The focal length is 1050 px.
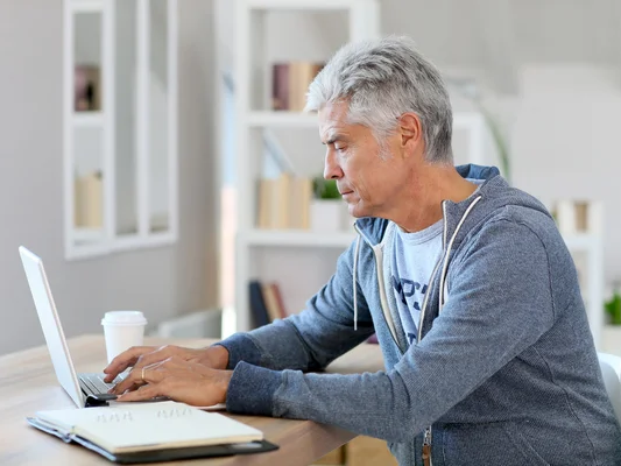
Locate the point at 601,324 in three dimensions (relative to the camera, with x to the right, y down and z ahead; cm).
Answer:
(123, 39, 444)

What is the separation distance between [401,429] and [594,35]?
588cm

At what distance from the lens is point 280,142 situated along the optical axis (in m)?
6.47

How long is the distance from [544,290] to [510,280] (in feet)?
0.21

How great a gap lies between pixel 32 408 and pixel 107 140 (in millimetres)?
2116

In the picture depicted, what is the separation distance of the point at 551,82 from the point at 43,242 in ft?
16.1

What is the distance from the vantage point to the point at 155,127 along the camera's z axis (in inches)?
158

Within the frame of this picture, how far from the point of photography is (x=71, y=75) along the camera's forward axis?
10.5ft

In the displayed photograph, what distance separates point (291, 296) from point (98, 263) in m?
0.96

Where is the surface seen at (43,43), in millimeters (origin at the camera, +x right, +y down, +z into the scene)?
(-778, -552, 3058)

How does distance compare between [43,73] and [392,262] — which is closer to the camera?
[392,262]

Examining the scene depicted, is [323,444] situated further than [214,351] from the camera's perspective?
No

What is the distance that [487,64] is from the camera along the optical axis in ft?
23.1

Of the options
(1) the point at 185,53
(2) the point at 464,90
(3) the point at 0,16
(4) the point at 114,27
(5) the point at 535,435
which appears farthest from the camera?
(2) the point at 464,90

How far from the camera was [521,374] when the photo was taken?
5.21ft

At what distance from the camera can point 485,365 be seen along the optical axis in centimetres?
146

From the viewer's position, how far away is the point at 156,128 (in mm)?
4026

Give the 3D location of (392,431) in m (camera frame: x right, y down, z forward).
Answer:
(0.11, 0.27, 1.41)

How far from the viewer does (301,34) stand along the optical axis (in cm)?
654

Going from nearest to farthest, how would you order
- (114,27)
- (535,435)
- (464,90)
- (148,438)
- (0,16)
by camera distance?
(148,438), (535,435), (0,16), (114,27), (464,90)

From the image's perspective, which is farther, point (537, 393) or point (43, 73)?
point (43, 73)

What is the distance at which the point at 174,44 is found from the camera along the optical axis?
417cm

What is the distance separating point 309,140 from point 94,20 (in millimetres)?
3330
